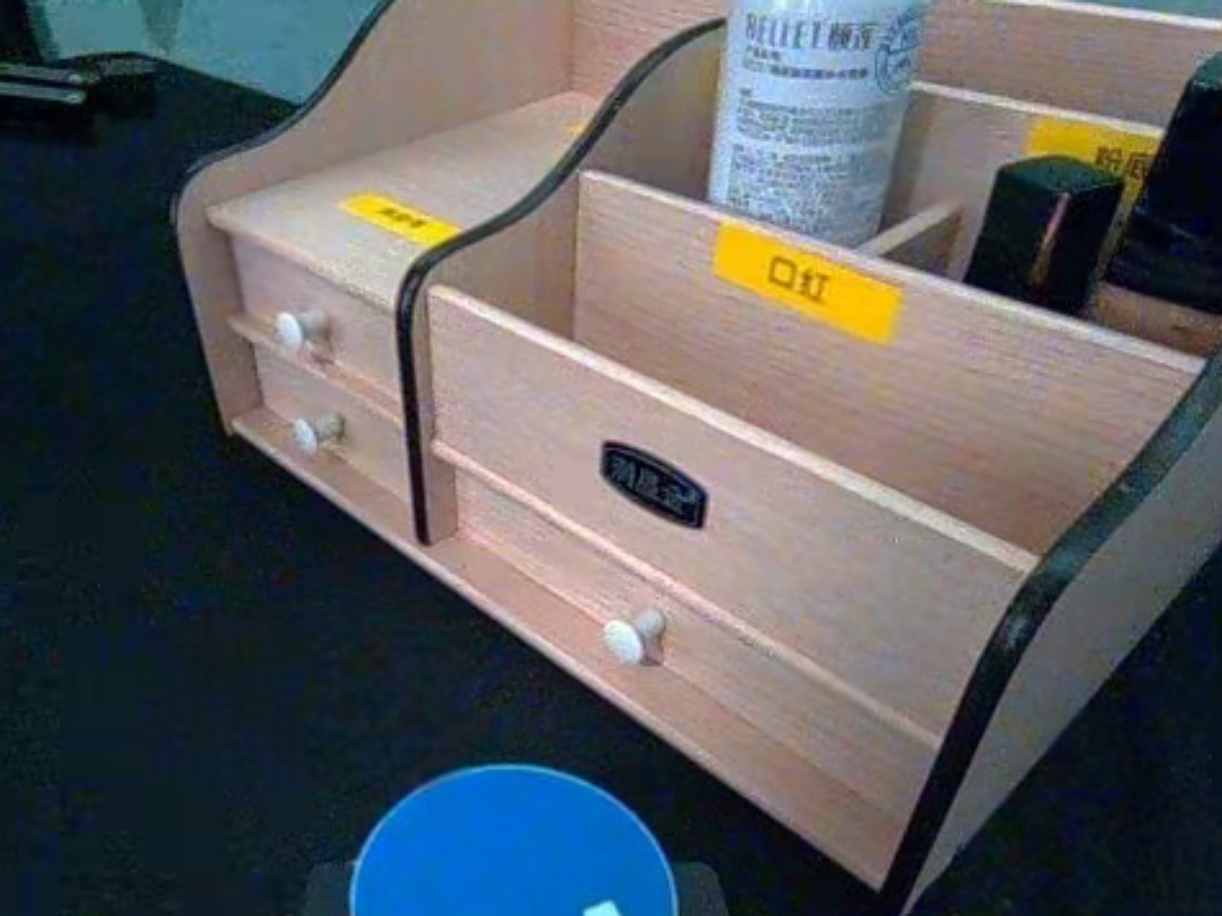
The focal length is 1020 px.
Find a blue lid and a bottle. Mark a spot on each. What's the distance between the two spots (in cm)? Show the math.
Blue lid: at (513, 899), depth ≈ 14.3 cm
Bottle: at (821, 37), depth ≈ 22.1 cm
Offset in the image plane ≈ 18.0 cm
Depth offset = 22.1 − 14.3 = 7.8 cm
Total distance = √(offset in the image plane² + depth offset²) = √(18.0² + 7.8²) = 19.6 cm
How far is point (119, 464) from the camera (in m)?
0.369
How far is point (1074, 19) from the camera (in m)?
0.269
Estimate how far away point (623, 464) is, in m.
0.234
